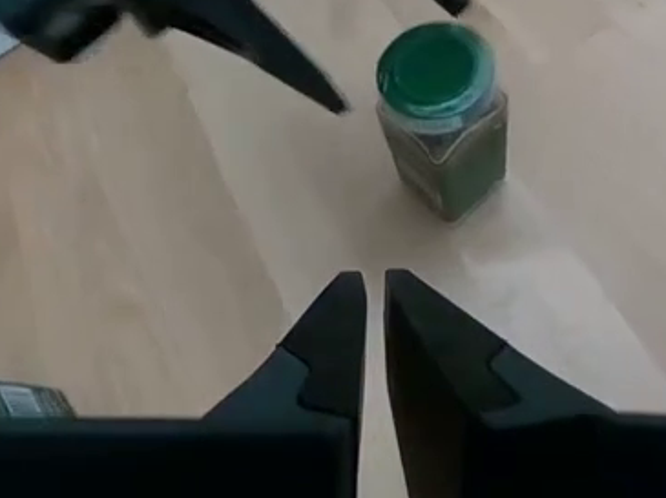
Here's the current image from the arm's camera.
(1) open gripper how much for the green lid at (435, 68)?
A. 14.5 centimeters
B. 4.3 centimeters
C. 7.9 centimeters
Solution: B
